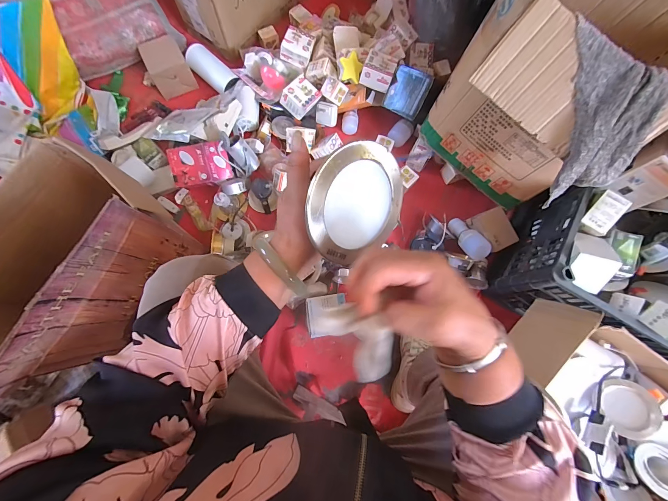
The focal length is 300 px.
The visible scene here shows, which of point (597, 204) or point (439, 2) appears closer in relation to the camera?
point (597, 204)

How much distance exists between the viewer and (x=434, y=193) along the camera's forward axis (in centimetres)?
90.9

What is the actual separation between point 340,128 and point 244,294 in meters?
0.76

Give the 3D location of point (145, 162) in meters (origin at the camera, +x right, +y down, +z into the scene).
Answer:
(-0.524, -0.245, 0.822)

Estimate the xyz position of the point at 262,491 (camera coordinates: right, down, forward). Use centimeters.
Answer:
(-5.2, 17.5, 21.4)

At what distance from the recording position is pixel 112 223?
42.9 cm

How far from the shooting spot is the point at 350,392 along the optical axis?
29.41 inches

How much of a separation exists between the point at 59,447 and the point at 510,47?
73.0 centimetres

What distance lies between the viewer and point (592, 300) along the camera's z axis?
1.824ft

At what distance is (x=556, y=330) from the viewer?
1.939ft

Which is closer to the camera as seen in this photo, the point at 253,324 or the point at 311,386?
the point at 253,324

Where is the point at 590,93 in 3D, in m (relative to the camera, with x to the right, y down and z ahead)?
(0.415, -0.255, 0.478)

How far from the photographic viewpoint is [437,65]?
952mm

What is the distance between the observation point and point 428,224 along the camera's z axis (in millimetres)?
826

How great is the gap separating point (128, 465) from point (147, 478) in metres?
0.01

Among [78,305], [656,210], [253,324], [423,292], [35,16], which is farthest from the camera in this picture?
[35,16]

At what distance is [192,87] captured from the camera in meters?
0.94

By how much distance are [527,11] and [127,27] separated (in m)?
0.99

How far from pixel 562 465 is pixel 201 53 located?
3.865ft

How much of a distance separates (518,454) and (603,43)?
58.9 centimetres

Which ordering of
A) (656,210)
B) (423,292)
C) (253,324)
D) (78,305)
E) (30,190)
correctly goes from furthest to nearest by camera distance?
1. (656,210)
2. (30,190)
3. (78,305)
4. (253,324)
5. (423,292)

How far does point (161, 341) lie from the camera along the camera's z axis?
0.876 feet

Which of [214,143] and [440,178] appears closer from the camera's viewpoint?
[214,143]
